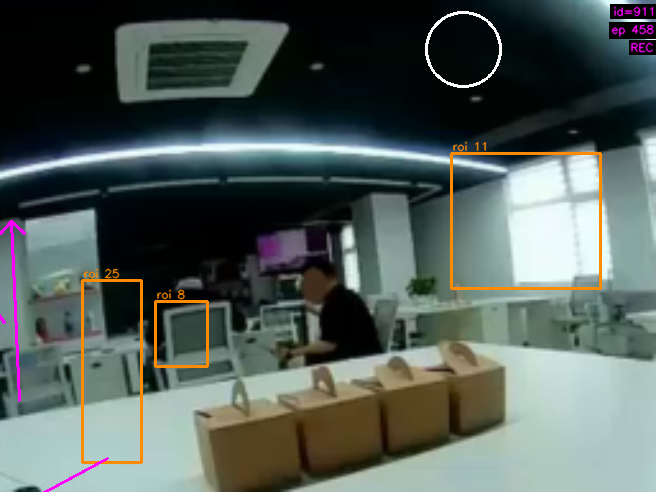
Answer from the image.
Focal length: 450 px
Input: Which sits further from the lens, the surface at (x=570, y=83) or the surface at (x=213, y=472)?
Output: The surface at (x=570, y=83)
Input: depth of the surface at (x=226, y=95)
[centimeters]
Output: 299 cm
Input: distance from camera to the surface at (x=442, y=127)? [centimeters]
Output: 441 cm
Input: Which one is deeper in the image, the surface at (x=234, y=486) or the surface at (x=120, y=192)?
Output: The surface at (x=120, y=192)
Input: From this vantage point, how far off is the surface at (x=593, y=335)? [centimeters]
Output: 422 cm
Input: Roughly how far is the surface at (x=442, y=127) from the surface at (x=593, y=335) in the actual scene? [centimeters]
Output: 273 cm
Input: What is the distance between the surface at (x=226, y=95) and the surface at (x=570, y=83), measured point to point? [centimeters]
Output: 281 cm
